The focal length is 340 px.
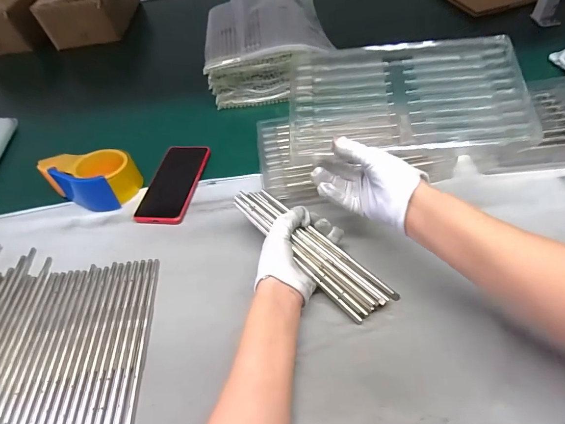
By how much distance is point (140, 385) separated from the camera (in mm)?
374

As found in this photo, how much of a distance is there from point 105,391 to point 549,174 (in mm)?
630

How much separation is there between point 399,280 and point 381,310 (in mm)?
49

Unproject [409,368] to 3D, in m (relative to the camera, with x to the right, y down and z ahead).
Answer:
(0.134, 0.163, 0.345)

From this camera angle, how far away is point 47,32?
0.871 metres

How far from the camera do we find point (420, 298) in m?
0.389

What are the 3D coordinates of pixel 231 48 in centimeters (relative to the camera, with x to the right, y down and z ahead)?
(-8.9, -28.9, 62.2)

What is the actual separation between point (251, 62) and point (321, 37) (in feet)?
0.559

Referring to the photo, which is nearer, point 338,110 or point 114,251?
point 338,110

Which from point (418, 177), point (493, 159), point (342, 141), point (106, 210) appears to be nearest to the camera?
point (418, 177)

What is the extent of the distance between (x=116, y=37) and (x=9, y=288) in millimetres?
674

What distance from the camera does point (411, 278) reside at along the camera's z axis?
410 millimetres

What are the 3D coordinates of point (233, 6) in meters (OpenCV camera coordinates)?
(-0.099, -0.423, 0.729)

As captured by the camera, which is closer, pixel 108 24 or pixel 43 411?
pixel 43 411

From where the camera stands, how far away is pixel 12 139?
27.01 inches

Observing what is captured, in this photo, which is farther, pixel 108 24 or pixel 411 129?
pixel 108 24

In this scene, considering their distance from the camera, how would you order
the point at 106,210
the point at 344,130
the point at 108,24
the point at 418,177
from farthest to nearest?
1. the point at 108,24
2. the point at 106,210
3. the point at 344,130
4. the point at 418,177

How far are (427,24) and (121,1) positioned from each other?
810mm

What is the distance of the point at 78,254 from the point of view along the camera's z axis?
0.500 metres

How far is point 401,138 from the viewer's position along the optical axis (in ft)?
1.339

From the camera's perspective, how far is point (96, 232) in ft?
1.712

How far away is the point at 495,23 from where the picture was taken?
807 millimetres

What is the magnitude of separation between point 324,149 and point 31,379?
422 mm
